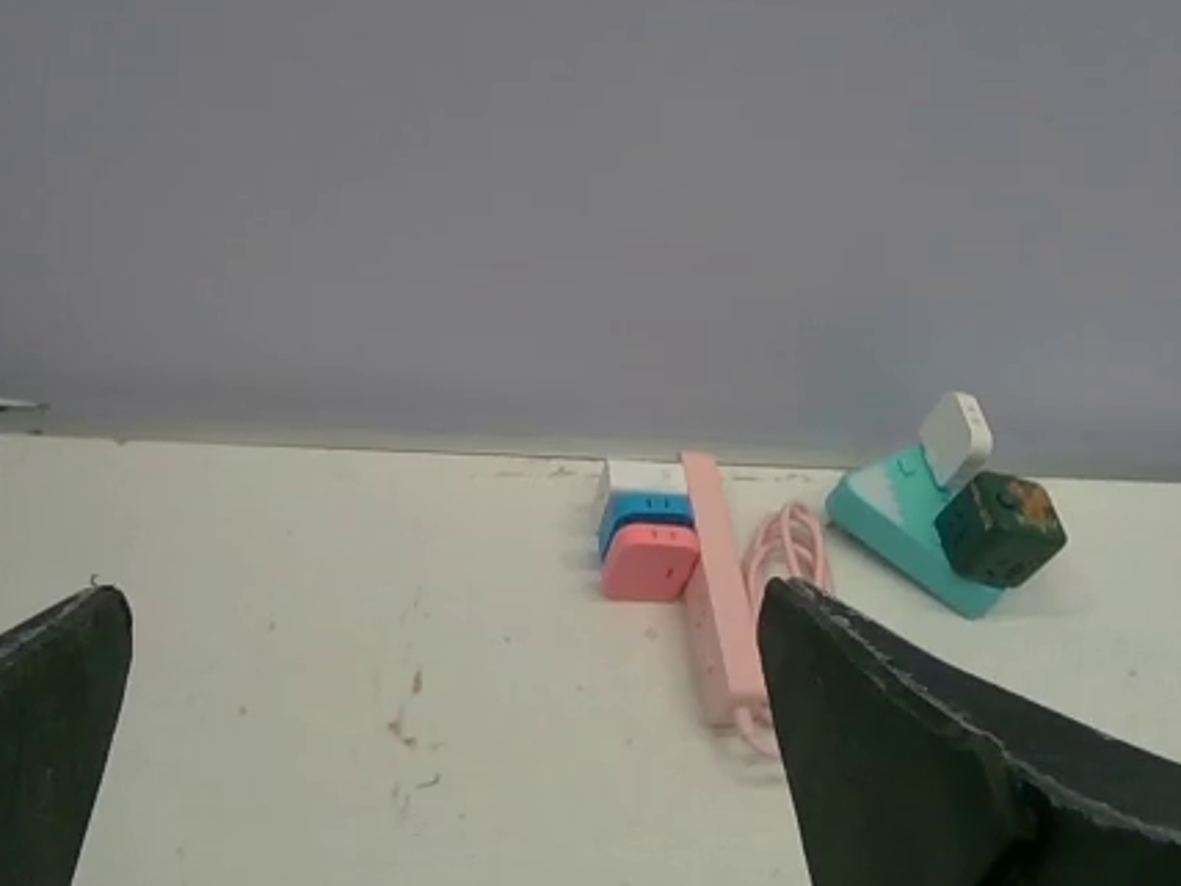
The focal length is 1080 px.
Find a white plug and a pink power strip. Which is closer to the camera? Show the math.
White plug: pixel (958, 434), depth ≈ 78.5 cm
Pink power strip: pixel (718, 614), depth ≈ 68.0 cm
Comparison: 68.0 < 78.5
Closer to the camera: pink power strip
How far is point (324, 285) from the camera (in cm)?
74.8
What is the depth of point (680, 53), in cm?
64.1
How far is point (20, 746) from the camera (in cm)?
11.1
